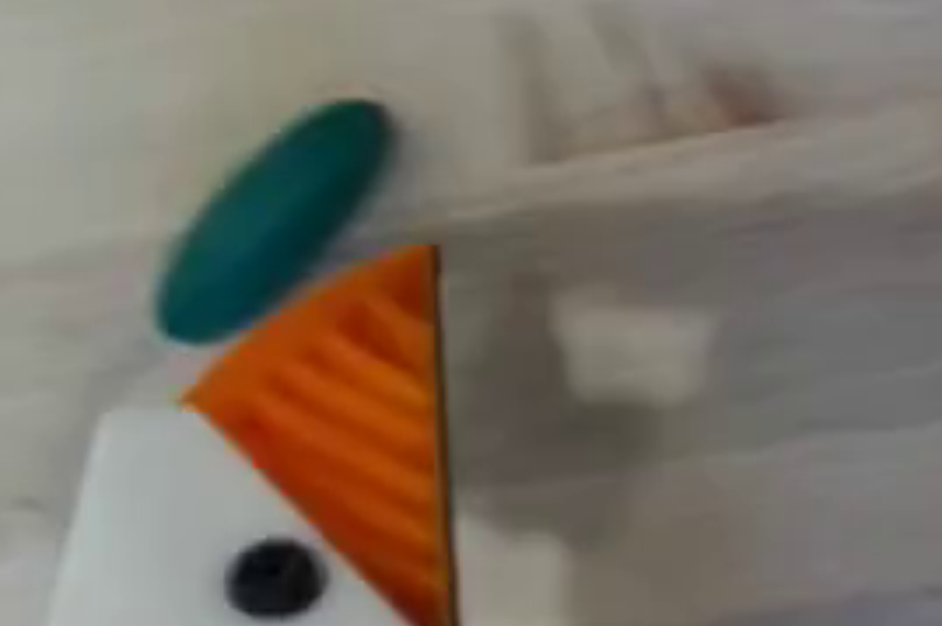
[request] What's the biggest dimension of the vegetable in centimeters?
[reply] 9.0
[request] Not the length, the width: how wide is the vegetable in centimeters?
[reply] 3.6
